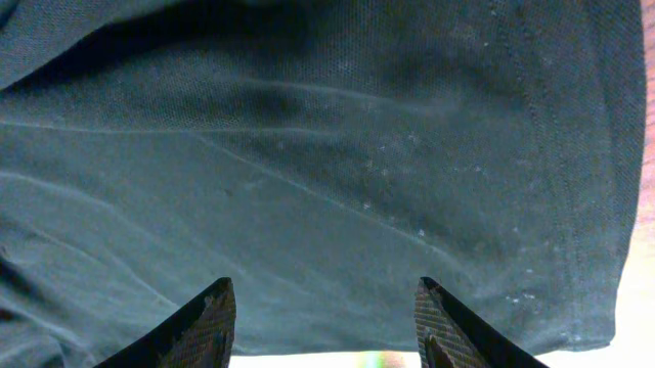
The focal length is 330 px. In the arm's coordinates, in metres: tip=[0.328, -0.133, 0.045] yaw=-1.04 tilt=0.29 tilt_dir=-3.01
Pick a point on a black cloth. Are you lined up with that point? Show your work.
Black cloth: pixel (325, 149)
Going straight down, the gripper lands at: (341, 178)
Error right in the image ~ -0.007 m
Error up in the image ~ 0.014 m
Image right, in the arm's axes = (cos(yaw), sin(yaw)) = (cos(-1.04), sin(-1.04)) = (0.506, -0.862)
Image up, in the arm's axes = (-sin(yaw), cos(yaw)) = (0.862, 0.506)
Move = error right * image right + error up * image up = -0.007 * (0.506, -0.862) + 0.014 * (0.862, 0.506) = (0.009, 0.013) m
New position = tip + move = (0.328, -0.133) + (0.009, 0.013) = (0.337, -0.120) m
Length of the move = sqrt(0.009**2 + 0.013**2) = 0.016 m
Lined up (within 0.02 m)? 0.016 < 0.02, so yes
